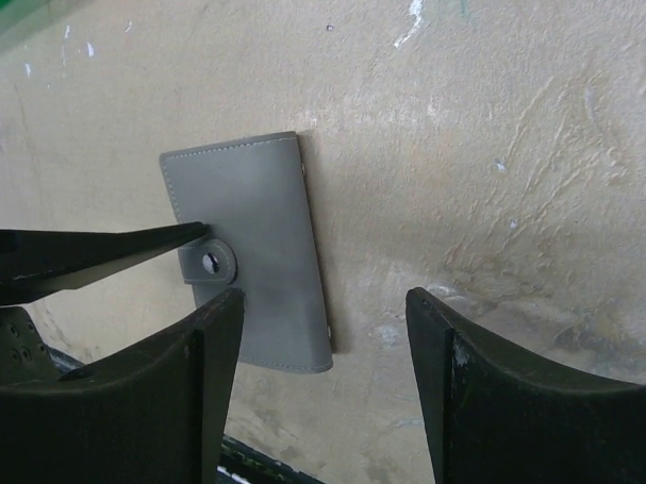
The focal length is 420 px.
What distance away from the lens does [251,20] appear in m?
0.172

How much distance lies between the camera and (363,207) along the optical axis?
6.61 inches

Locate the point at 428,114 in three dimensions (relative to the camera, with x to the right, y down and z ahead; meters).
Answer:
(0.036, -0.044, 0.145)

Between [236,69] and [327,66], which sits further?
[236,69]

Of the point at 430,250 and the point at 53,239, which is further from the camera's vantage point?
the point at 430,250

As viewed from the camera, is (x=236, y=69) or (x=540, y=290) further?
(x=236, y=69)

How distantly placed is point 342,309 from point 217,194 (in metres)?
0.075

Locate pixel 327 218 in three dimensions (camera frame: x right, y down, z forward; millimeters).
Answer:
(2, -10, 179)

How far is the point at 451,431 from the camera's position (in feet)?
0.312

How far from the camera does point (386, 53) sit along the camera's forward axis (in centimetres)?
14.7

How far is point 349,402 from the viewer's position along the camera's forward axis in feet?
0.658

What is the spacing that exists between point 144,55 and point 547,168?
192 mm

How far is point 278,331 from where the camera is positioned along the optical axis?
0.190 meters

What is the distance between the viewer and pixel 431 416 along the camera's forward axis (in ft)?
0.372

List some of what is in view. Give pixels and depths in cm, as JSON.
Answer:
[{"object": "table", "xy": [459, 119], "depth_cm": 14.0}]

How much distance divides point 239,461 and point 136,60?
0.245 meters

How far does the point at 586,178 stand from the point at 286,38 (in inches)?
4.69

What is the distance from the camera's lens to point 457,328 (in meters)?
0.101
